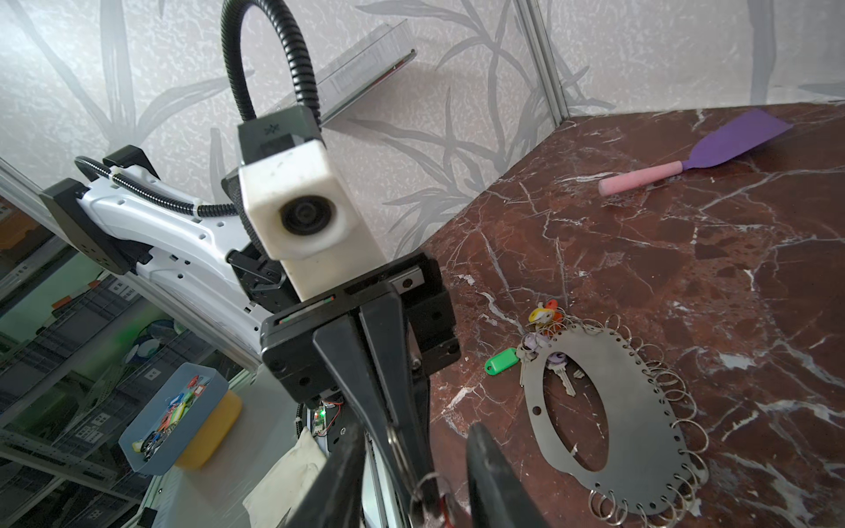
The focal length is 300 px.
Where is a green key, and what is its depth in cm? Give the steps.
Location: (506, 358)
Endpoints: (485, 370), (515, 354)
Apparent size = √((515 - 485)² + (370 - 354)²) = 34 px
True size ≈ 4.4 cm
Depth = focal length · true size / apparent size = 300 · 4.4 / 34 = 38.8 cm
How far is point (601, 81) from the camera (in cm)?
65.8
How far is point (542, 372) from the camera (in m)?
0.338
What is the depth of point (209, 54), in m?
0.563
